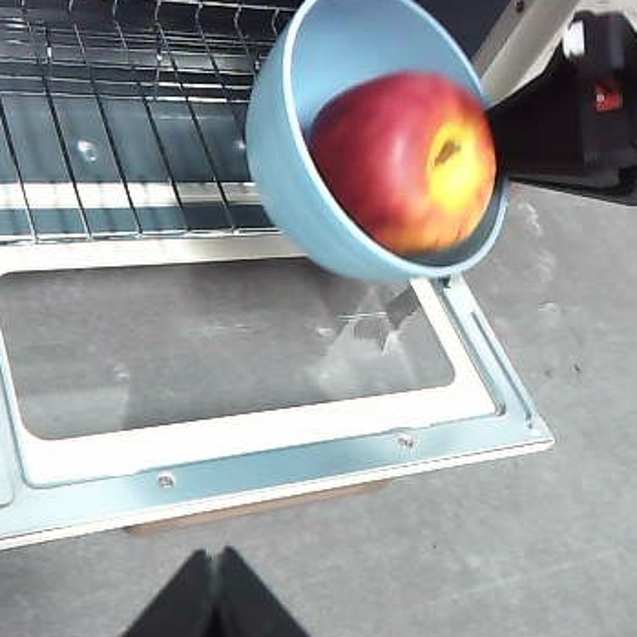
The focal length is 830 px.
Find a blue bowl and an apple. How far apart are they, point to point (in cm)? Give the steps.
Blue bowl: pixel (355, 31), depth ~ 37.7 cm
Apple: pixel (404, 146), depth ~ 34.5 cm
Difference in the image plane ~ 6.3 cm
Depth difference = 37.7 - 34.5 = 3.2 cm
Distance = sqrt(difference in the image plane**2 + depth difference**2) = sqrt(6.3**2 + 3.2**2) = 7.1 cm
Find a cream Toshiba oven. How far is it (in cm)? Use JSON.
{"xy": [139, 356], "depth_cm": 42.5}
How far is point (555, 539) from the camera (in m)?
0.45
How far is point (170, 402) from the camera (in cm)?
41.6
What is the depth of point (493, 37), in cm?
39.9
